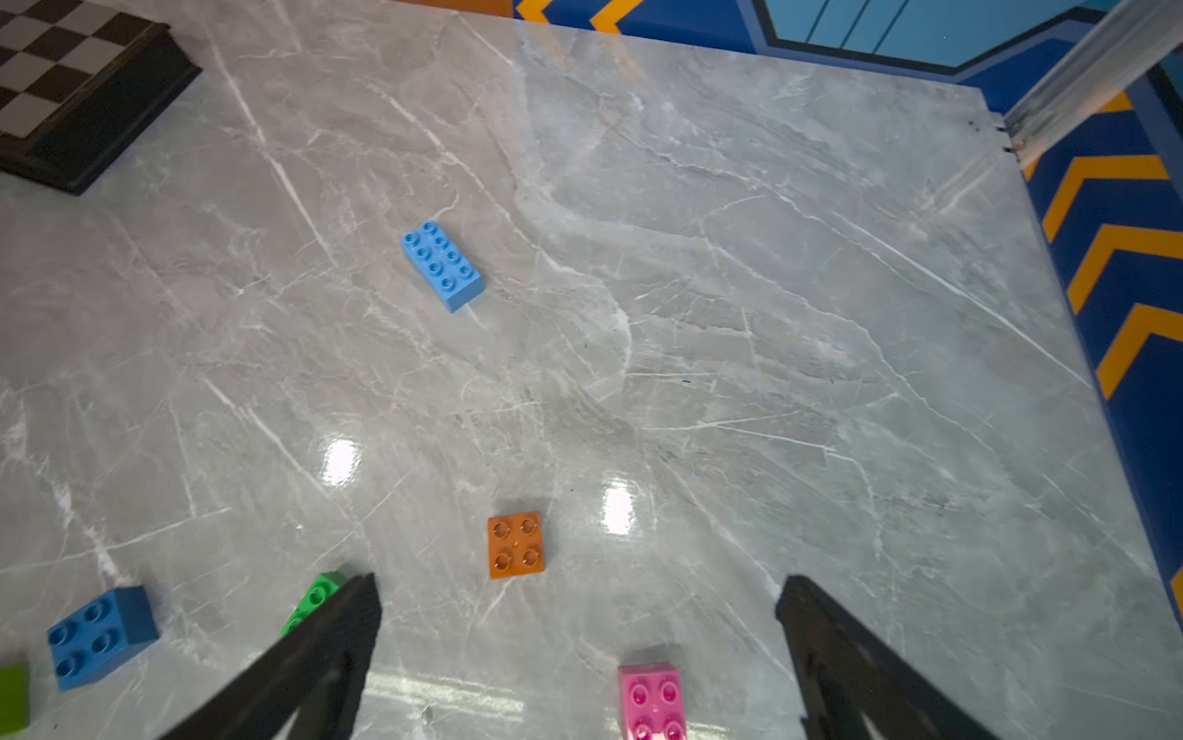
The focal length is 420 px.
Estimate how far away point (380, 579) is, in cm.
25.2
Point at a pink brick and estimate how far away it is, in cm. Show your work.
Pixel: (650, 684)
Edge pixels: (621, 705), (682, 700)
Size in the image = √((682 − 621)² + (705 − 700)²) = 61 px
Real size ≈ 3.2 cm
Depth = focal length × real size / size in the image = 420 × 3.2 / 61 = 22.0 cm
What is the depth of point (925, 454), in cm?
30.1
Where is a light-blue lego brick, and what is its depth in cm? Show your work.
Pixel: (453, 279)
Edge pixels: (416, 231), (470, 299)
Size in the image = √((470 − 416)² + (299 − 231)²) = 87 px
Real size ≈ 6.7 cm
Depth = focal length × real size / size in the image = 420 × 6.7 / 87 = 32.3 cm
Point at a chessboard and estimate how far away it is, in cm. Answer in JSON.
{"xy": [96, 68], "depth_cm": 34.1}
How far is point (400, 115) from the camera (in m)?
0.393
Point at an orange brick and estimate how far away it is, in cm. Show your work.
Pixel: (515, 533)
Edge pixels: (488, 547), (542, 543)
Size in the image = √((542 − 488)² + (547 − 543)²) = 54 px
Real size ≈ 3.2 cm
Depth = focal length × real size / size in the image = 420 × 3.2 / 54 = 24.9 cm
